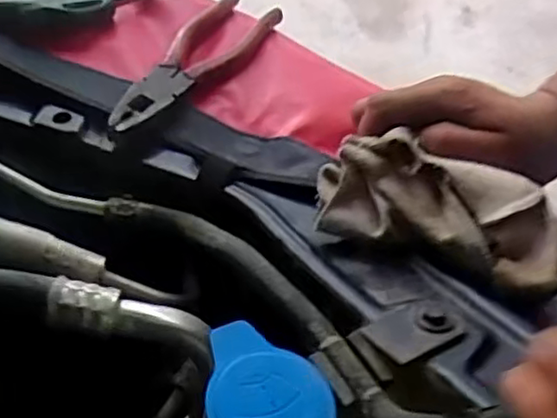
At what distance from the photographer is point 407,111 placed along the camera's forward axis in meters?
0.387

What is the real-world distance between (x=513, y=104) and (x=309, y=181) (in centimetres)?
12.4

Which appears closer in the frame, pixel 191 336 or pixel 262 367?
pixel 262 367

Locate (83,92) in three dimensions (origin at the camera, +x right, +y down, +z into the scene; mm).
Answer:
(-125, -74, 423)

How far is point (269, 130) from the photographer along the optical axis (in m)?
0.438

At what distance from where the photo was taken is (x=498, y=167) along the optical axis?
14.17 inches

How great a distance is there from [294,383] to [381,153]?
0.140 meters

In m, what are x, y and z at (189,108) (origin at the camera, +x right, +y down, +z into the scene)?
(-0.058, -0.066, 0.435)

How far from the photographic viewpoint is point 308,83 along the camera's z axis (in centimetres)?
47.6

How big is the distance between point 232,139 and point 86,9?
0.152 meters

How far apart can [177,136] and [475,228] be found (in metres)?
0.186

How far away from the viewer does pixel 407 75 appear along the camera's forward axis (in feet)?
7.485

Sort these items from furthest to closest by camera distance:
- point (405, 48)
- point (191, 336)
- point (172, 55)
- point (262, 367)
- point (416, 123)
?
1. point (405, 48)
2. point (172, 55)
3. point (416, 123)
4. point (191, 336)
5. point (262, 367)

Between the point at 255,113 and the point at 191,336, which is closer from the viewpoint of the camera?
the point at 191,336

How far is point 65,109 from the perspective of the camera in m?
0.420

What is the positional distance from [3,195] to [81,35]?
142mm

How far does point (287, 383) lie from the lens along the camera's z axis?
0.879 feet

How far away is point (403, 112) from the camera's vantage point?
0.388m

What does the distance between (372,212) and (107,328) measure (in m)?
0.146

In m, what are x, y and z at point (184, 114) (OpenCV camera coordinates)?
(-0.061, -0.061, 0.430)

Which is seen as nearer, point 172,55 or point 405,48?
point 172,55

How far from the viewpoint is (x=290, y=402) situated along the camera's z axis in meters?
0.262

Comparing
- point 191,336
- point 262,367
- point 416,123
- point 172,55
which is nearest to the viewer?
point 262,367
